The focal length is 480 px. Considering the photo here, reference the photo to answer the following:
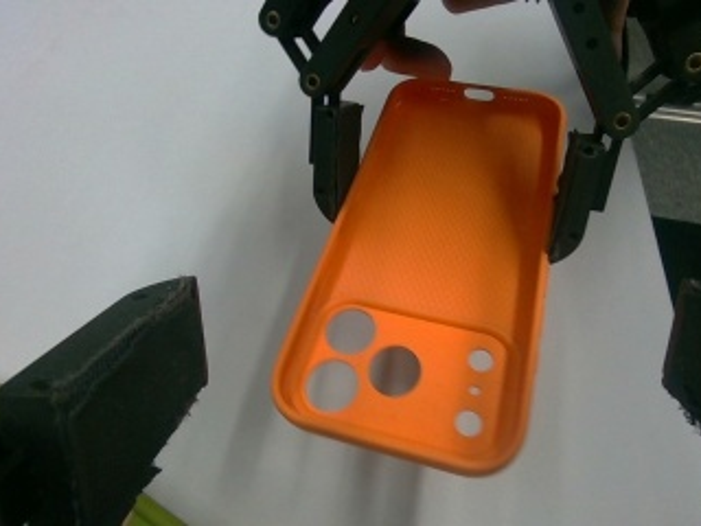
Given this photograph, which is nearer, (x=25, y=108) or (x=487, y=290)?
(x=487, y=290)

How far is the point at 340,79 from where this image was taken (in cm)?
16.1

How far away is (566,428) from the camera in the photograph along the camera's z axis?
0.641ft

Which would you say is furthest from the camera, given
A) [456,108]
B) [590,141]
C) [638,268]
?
[638,268]

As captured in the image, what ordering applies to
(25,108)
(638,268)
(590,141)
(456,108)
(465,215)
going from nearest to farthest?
(590,141) < (465,215) < (456,108) < (638,268) < (25,108)

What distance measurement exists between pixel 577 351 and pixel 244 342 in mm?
154

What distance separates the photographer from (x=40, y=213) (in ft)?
0.873

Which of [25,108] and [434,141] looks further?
[25,108]

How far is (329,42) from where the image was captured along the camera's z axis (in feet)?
0.508

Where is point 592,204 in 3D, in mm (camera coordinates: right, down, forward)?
(76, -18, 143)

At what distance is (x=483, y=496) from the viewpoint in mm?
183

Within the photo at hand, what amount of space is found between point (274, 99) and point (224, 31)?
8.5 cm

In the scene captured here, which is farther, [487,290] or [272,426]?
[272,426]

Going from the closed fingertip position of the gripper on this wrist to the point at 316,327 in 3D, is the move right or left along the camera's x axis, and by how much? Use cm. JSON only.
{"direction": "left", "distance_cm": 3.1}

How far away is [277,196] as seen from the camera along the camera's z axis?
26.9 cm

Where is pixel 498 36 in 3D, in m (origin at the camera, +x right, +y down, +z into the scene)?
(0.111, -0.171, 0.348)

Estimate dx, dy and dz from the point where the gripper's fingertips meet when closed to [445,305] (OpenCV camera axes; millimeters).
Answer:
(13, 7, 46)

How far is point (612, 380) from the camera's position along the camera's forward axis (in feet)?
0.675

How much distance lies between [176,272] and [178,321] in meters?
0.173

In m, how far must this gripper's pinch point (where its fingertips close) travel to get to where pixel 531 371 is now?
0.049

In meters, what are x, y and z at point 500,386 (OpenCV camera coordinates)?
(0.046, 0.038, 0.142)

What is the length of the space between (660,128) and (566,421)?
1.397 m

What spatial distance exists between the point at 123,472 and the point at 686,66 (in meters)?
0.162

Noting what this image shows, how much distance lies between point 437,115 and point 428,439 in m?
0.132

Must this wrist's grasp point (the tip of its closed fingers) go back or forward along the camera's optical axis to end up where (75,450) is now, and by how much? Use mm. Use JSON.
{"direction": "back", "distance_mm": 54}

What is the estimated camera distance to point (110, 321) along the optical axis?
2.89 inches

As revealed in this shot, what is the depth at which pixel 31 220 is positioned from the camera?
10.39 inches
